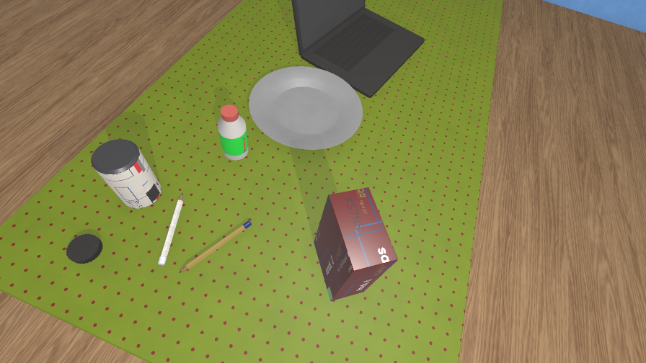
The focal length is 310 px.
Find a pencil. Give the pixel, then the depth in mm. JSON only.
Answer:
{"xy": [216, 246], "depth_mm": 537}

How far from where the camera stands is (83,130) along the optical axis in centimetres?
138.5

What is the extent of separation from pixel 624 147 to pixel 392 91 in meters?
1.840

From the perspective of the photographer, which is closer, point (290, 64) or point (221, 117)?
point (221, 117)

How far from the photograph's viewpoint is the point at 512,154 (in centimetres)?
165.7

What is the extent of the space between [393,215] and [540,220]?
3.965ft

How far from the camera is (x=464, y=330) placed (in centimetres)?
115.5

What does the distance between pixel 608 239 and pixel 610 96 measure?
1.161 meters

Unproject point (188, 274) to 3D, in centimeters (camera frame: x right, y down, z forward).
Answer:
(-22.1, 15.2, 51.7)

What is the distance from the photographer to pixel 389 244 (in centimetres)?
39.6

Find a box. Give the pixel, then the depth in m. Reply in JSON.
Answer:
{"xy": [352, 243], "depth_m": 0.390}

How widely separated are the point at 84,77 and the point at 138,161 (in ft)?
4.794

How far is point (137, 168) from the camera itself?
488 millimetres

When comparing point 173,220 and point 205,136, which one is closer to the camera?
point 173,220

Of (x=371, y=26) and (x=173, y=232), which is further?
(x=371, y=26)

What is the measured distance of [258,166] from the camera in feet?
2.115

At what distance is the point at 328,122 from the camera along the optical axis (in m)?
0.728

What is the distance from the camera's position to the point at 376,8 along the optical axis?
3.348 ft

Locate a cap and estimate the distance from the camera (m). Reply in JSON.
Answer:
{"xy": [84, 248], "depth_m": 0.504}

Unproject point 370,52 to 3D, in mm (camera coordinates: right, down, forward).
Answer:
(131, -357, 873)

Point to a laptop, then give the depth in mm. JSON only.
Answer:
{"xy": [352, 42], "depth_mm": 887}
